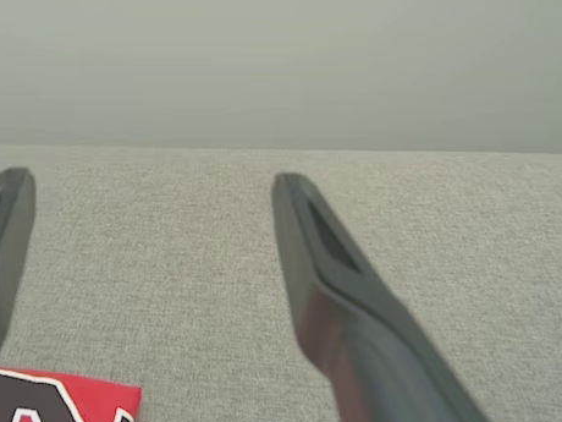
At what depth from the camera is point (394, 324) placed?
84 millimetres

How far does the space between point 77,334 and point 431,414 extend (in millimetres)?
249

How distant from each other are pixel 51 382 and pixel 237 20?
0.481 m

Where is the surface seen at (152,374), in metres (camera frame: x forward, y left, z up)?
(0.278, 0.059, -0.074)

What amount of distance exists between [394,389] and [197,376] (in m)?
0.215

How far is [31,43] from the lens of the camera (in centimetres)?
64.8

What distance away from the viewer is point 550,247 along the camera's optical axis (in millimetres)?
390

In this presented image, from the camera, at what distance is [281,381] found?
11.17 inches

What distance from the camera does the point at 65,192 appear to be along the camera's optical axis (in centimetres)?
40.1

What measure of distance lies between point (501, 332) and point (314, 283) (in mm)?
259

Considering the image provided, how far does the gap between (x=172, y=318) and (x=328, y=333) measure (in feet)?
0.757

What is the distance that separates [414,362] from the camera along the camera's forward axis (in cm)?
8.0

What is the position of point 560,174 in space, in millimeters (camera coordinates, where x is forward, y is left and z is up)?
(481, -191, 29)

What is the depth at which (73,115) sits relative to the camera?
27.62 inches

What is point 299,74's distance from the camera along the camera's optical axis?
0.671 metres

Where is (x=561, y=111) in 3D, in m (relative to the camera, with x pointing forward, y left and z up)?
(0.698, -0.283, 0.106)

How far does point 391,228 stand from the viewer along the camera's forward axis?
393 mm
